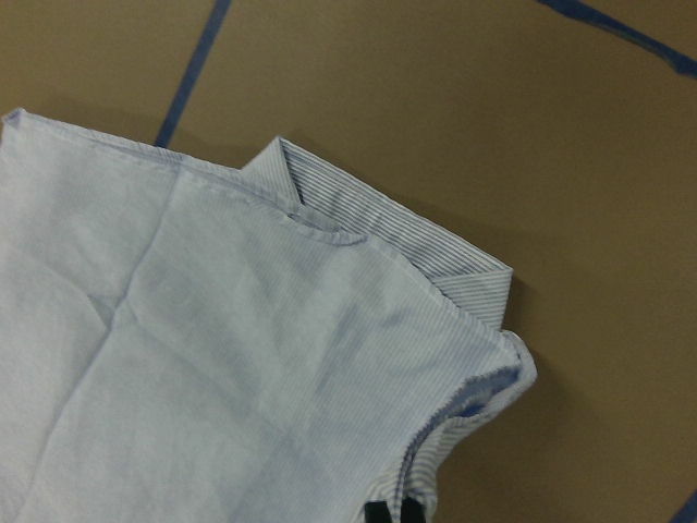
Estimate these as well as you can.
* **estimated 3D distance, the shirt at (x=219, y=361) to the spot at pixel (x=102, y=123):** 18.3 cm
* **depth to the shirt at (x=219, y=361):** 34.4 cm
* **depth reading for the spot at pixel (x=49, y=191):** 36.2 cm
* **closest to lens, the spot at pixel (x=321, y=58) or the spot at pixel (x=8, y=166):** the spot at pixel (x=321, y=58)
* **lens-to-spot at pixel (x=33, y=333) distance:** 38.3 cm
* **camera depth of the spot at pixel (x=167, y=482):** 36.7 cm
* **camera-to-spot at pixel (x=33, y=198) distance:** 36.7 cm
